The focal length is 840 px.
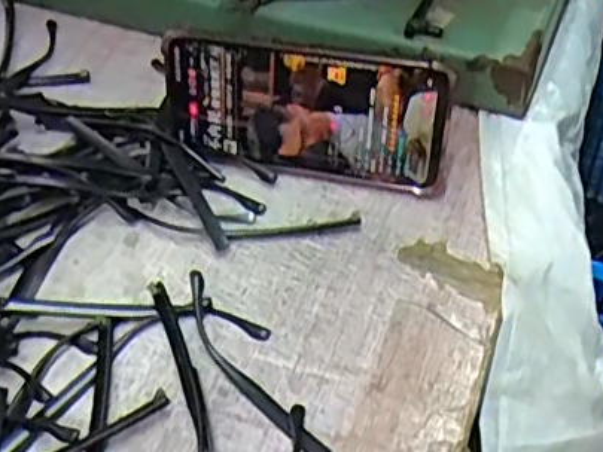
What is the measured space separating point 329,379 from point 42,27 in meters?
0.355

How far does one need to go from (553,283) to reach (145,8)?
33.1cm

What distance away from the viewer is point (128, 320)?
436 millimetres

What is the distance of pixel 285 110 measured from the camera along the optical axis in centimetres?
47.7

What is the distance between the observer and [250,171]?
1.628 ft

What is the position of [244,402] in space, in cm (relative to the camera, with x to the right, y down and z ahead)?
(-2.7, 8.5, 40.3)

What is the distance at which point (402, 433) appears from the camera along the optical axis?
389 mm

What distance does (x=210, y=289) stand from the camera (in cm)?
45.0

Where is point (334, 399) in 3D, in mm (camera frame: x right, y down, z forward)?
(16, 83, 403)

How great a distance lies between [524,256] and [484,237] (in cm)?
2.5

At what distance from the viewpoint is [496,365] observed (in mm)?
430

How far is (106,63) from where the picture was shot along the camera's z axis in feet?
1.919

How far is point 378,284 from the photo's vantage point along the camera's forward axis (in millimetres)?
446

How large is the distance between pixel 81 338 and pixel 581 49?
0.372 meters

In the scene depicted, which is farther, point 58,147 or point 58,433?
point 58,147

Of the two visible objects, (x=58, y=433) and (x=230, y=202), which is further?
(x=230, y=202)

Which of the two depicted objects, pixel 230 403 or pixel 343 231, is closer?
pixel 230 403

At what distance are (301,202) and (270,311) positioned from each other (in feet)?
0.255

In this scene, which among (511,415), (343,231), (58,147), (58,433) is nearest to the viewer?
(58,433)

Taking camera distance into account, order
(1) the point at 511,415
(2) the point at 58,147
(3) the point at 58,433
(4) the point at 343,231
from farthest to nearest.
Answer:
(2) the point at 58,147 → (4) the point at 343,231 → (1) the point at 511,415 → (3) the point at 58,433

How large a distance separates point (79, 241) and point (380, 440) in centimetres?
20.7

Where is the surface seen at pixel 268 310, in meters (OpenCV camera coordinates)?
(-0.017, 0.044, 0.439)

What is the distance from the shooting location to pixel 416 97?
1.473ft
